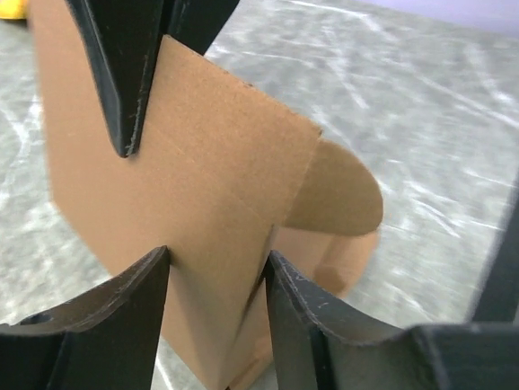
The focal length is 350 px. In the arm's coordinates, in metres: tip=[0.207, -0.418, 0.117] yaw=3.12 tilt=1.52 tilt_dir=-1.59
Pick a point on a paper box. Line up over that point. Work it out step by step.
Paper box: pixel (234, 177)
Going straight down, the gripper lands at: (216, 257)
Error right in the image ≈ 0.011 m
Error up in the image ≈ -0.009 m, ignoring height (the point only appears above the landing spot because of the viewpoint)
Image right, in the arm's axes = (cos(yaw), sin(yaw)) = (cos(3.12), sin(3.12)) = (-1.000, 0.022)
Image up, in the arm's axes = (-sin(yaw), cos(yaw)) = (-0.022, -1.000)
Move = error right × image right + error up × image up = 0.011 × (-1.000, 0.022) + (-0.009) × (-0.022, -1.000) = (-0.011, 0.009) m
Goal = tip + move = (0.207, -0.418) + (-0.011, 0.009) = (0.196, -0.409) m
Length of the move = √((-0.011)² + 0.009²) = 0.014 m
Lined up before the move (within 0.02 m)? 0.014 < 0.02, so yes
